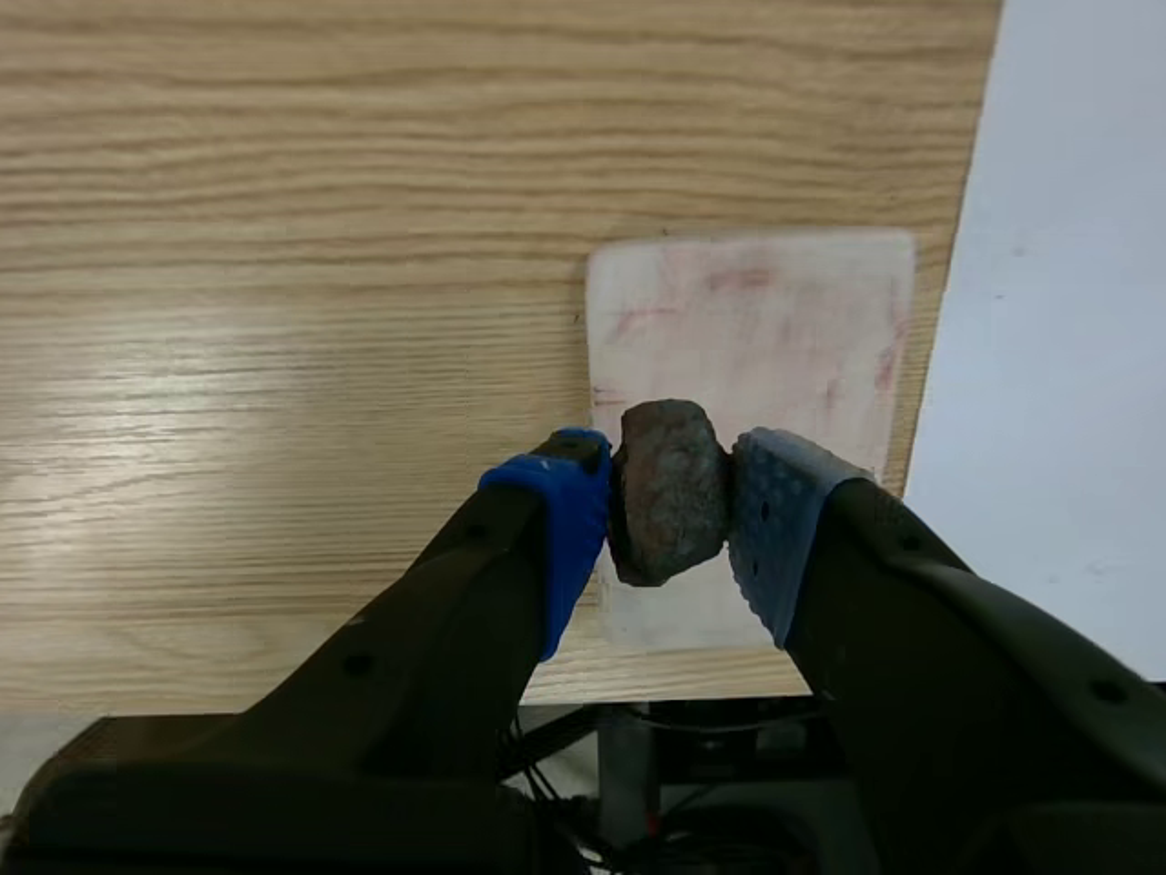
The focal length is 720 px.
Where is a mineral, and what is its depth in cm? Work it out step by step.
Location: (669, 478)
Edges: (666, 579), (672, 399)
Size in the image = √((672 − 666)² + (579 − 399)²) = 180 px
Real size ≈ 3.3 cm
Distance from the camera = focal length × real size / size in the image = 720 × 3.3 / 180 = 13.2 cm
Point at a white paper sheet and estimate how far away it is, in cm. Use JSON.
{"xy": [1073, 274], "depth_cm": 14.7}
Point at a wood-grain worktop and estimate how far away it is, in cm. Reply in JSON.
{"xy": [272, 236], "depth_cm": 13.9}
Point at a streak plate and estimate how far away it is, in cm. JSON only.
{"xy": [764, 338], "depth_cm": 13.9}
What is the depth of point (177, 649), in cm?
19.0
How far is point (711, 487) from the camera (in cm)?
12.9
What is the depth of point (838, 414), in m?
0.148
